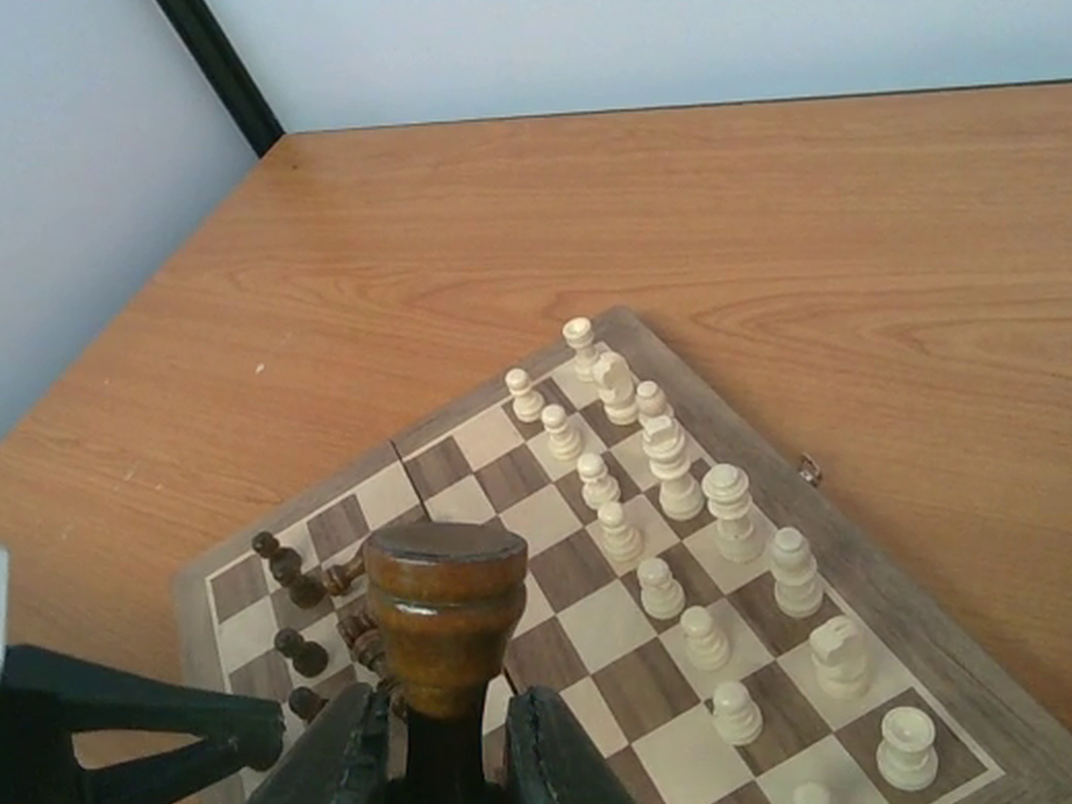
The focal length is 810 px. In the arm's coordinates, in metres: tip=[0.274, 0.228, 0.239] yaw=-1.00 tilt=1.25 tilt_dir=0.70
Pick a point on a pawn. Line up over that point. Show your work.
Pawn: at (737, 716)
Spot straight below the gripper: (456, 718)
Offset right in the picture ≈ 0.023 m
Offset up in the picture ≈ 0.072 m
Picture right, in the arm's axes = (cos(yaw), sin(yaw)) = (cos(-1.00), sin(-1.00)) = (0.540, -0.841)
Picture up, in the arm's axes = (-sin(yaw), cos(yaw)) = (0.841, 0.540)
Move = offset right × picture right + offset up × picture up = 0.023 × (0.540, -0.841) + 0.072 × (0.841, 0.540) = (0.073, 0.020) m
Target = tip + move = (0.274, 0.228) + (0.073, 0.020) = (0.347, 0.248) m
Length of the move = √(0.073² + 0.020²) = 0.076 m
Lined up before moving (within 0.02 m)? 0.076 ≥ 0.02, so no
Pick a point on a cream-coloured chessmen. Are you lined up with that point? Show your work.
Cream-coloured chessmen: at (906, 757)
Spot straight below the gripper: (456, 718)
Offset right in the picture ≈ 0.068 m
Offset up in the picture ≈ 0.052 m (as if seen from straight overhead; perspective puts the point's pixel below the landing spot)
Picture right, in the arm's axes = (cos(yaw), sin(yaw)) = (cos(-1.00), sin(-1.00)) = (0.540, -0.841)
Picture up, in the arm's axes = (-sin(yaw), cos(yaw)) = (0.841, 0.540)
Move = offset right × picture right + offset up × picture up = 0.068 × (0.540, -0.841) + 0.052 × (0.841, 0.540) = (0.080, -0.029) m
Target = tip + move = (0.274, 0.228) + (0.080, -0.029) = (0.354, 0.199) m
Length of the move = √(0.080² + (-0.029)²) = 0.085 m
Lined up (within 0.02 m)? 0.085 ≥ 0.02, so no
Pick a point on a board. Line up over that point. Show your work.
Board: at (1015, 786)
Spot straight below the gripper: (456, 718)
Offset right in the picture ≈ 0.095 m
Offset up in the picture ≈ 0.045 m (as if seen from straight overhead; perspective puts the point's pixel below the landing spot)
Picture right, in the arm's axes = (cos(yaw), sin(yaw)) = (cos(-1.00), sin(-1.00)) = (0.540, -0.841)
Picture up, in the arm's axes = (-sin(yaw), cos(yaw)) = (0.841, 0.540)
Move = offset right × picture right + offset up × picture up = 0.095 × (0.540, -0.841) + 0.045 × (0.841, 0.540) = (0.089, -0.056) m
Target = tip + move = (0.274, 0.228) + (0.089, -0.056) = (0.363, 0.172) m
Length of the move = √(0.089² + (-0.056)²) = 0.105 m
Lined up before moving (within 0.02 m)? 0.105 ≥ 0.02, so no
